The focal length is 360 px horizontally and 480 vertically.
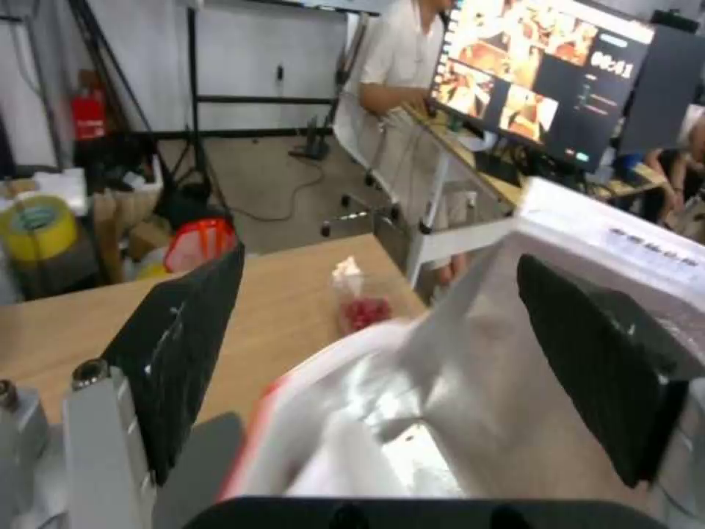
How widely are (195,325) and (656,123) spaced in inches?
74.82

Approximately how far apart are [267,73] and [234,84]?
26.6cm

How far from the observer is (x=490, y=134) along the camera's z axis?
1.351 metres

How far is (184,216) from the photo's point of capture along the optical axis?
1890mm

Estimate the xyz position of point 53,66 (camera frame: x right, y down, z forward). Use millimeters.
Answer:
(-1361, -689, 1644)

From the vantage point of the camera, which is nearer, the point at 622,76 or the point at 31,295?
the point at 31,295

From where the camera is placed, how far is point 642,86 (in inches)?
51.02

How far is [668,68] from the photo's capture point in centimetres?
132.5

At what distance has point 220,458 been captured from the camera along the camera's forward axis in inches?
17.99

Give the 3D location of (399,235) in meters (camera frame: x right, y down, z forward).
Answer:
(0.348, -0.157, 2.485)

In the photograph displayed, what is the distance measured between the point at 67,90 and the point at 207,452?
7.215 feet

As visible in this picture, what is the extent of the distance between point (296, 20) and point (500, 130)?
79.27 inches

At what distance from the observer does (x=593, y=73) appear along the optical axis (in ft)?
3.772

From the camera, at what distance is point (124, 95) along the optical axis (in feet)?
8.029

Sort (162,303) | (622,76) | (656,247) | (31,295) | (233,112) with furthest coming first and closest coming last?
(233,112) → (622,76) → (31,295) → (656,247) → (162,303)

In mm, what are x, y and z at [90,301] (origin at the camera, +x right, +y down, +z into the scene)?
(-416, 44, 573)

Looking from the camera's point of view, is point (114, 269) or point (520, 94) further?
point (114, 269)

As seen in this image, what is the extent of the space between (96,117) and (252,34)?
3.694ft

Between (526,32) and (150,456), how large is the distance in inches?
55.21

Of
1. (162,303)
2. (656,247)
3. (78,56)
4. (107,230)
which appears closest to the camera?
(162,303)

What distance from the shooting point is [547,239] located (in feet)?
0.999

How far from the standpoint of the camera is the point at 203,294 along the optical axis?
0.333 feet
